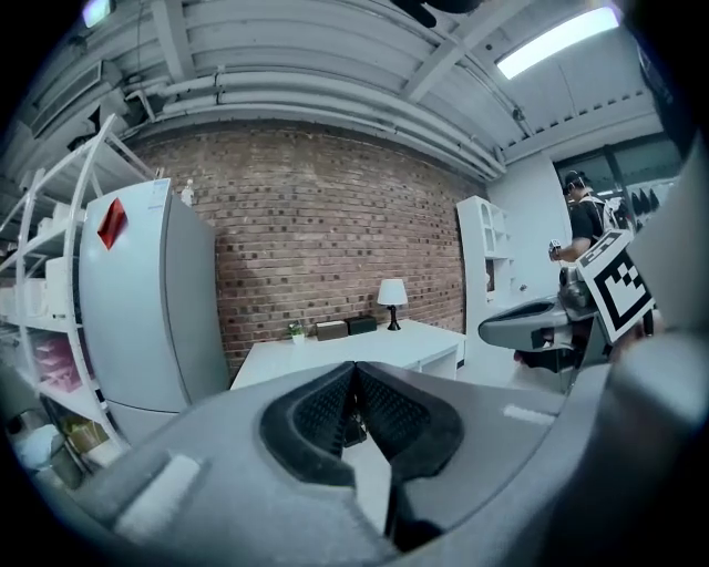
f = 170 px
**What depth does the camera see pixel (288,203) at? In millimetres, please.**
1070 mm

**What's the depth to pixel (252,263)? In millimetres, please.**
980 mm

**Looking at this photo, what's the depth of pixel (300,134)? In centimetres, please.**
109.2 cm

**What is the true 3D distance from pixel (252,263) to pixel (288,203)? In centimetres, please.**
48.3 cm

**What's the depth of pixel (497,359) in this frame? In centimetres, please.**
137.8 cm

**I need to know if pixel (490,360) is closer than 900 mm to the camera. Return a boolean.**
false

